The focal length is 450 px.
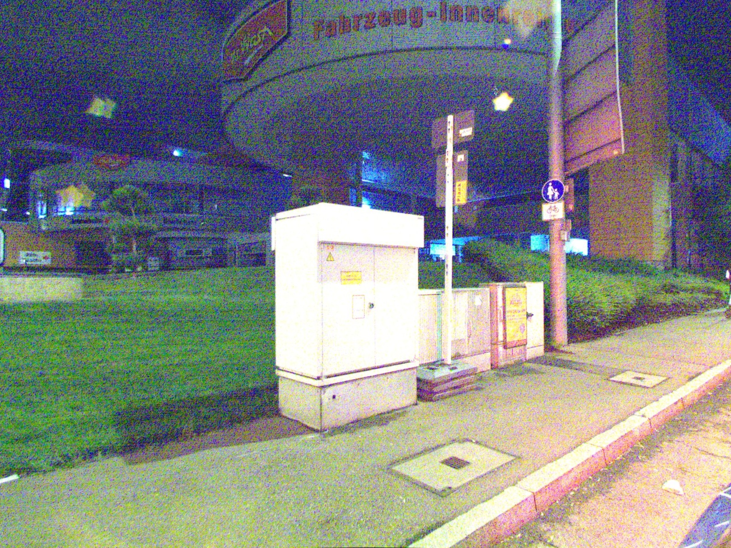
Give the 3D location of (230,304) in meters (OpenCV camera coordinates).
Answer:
(-2.49, 0.54, 8.38)

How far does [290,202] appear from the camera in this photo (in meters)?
13.5

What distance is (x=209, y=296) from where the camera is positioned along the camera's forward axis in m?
9.16

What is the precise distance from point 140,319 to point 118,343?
1020mm

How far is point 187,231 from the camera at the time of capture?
192 ft

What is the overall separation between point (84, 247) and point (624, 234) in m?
59.6

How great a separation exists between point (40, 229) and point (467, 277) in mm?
54354

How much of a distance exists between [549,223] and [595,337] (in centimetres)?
3626

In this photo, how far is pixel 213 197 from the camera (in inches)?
2382

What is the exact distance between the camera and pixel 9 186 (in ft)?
175

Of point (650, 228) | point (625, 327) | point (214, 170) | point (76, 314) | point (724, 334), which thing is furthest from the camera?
point (214, 170)

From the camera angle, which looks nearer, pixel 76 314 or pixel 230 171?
pixel 76 314

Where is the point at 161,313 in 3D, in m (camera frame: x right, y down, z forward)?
(-3.10, 0.57, 6.91)

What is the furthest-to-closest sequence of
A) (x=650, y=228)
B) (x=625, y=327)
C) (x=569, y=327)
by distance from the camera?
(x=650, y=228) → (x=625, y=327) → (x=569, y=327)

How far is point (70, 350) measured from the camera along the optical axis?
16.5 feet

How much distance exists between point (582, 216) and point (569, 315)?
35.3 meters

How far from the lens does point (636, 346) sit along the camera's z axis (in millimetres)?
8028

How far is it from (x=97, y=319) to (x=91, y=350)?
1.06 meters

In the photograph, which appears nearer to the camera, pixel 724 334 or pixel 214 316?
pixel 214 316

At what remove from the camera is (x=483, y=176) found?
47.7 metres

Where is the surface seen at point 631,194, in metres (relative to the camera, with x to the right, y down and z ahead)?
(14.45, -4.17, 24.43)

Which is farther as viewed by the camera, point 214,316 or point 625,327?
point 625,327

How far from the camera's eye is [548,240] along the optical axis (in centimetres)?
6625
